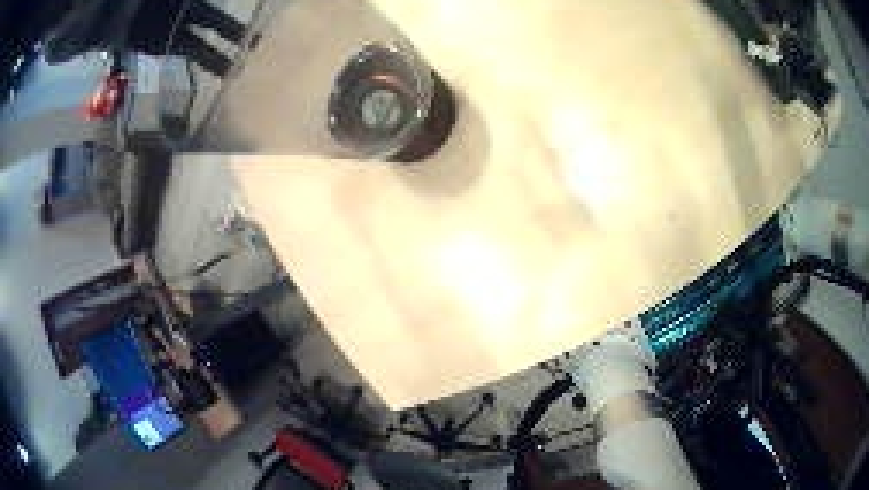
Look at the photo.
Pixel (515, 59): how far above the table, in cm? 0.0cm
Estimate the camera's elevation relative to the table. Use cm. 30.5cm
